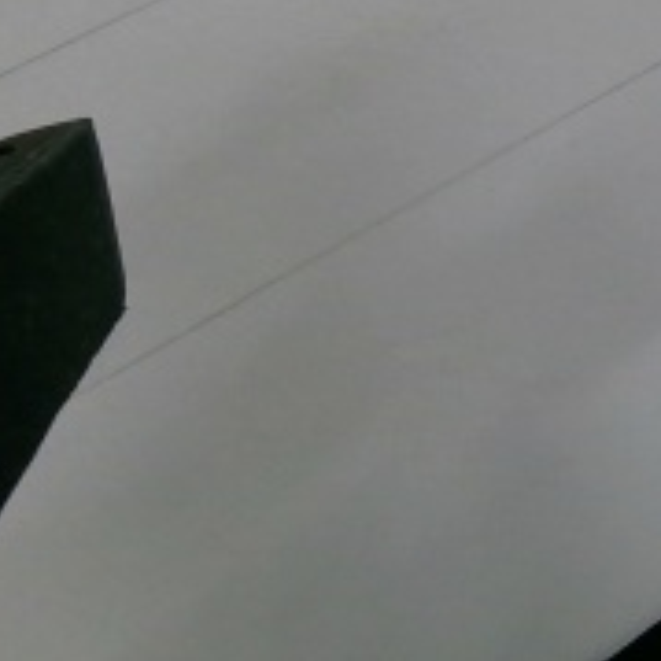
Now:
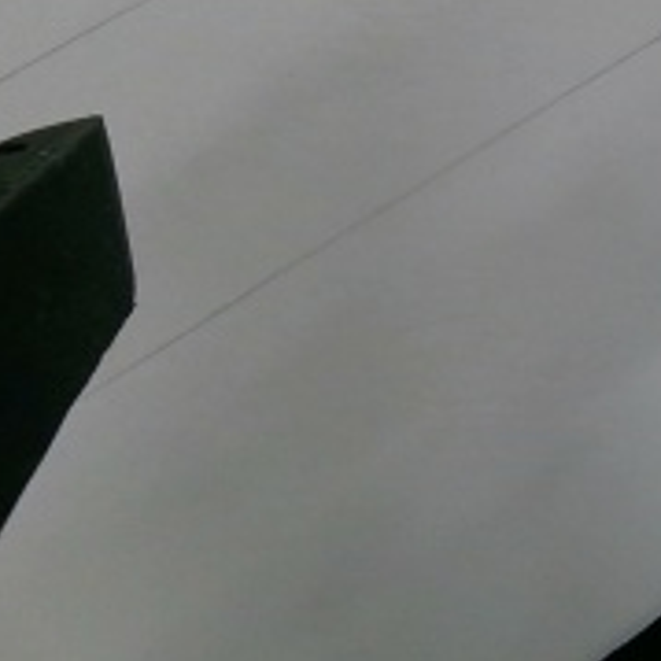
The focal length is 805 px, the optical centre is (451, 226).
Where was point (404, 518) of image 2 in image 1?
[390, 529]
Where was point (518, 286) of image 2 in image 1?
[510, 303]
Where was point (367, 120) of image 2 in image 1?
[365, 133]
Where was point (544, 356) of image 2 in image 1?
[533, 373]
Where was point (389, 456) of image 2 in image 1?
[377, 467]
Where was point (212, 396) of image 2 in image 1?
[202, 402]
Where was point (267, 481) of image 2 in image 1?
[255, 489]
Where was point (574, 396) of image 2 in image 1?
[561, 414]
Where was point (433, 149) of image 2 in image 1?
[430, 165]
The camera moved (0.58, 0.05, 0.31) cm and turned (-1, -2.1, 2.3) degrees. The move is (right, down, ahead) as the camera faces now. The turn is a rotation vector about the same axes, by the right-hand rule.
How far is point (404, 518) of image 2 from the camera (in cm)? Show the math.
In image 1: (390, 529)
Lens distortion: small
Corrected for the turn = (390, 529) rotated by (1, 2.1, -2.3) degrees = (432, 514)
Parallax in x = 432 − 404 = 28 px
Pixels from centre = 432 − 451 = -19 px
Depth = (focal length × move right − pixels from centre × move ahead) / parallax = (805 × 0.58 − (-19) × 0.31) / 28 = (466.9 − (-5.89)) / 28 = 472.79 / 28 = 16.9 cm
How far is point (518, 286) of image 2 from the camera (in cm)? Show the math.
In image 1: (510, 303)
Lens distortion: small
Corrected for the turn = (510, 303) rotated by (1, 2.1, -2.3) degrees = (542, 286)
Parallax in x = 542 − 518 = 24 px
Pixels from centre = 542 − 451 = 91 px
Depth = (focal length × move right − pixels from centre × move ahead) / parallax = (805 × 0.58 − 91 × 0.31) / 24 = (466.9 − 28.21) / 24 = 438.69 / 24 = 18.3 cm
